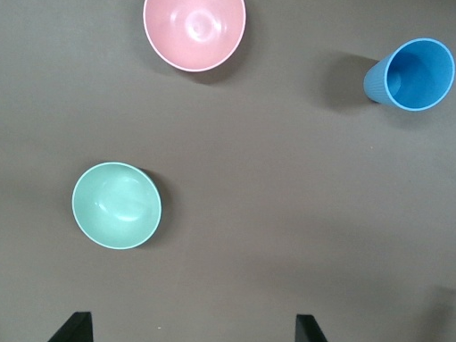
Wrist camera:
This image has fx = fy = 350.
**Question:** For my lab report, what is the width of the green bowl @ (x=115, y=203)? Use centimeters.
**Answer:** roughly 13.3 cm

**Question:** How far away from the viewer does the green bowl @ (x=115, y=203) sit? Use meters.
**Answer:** roughly 0.566 m

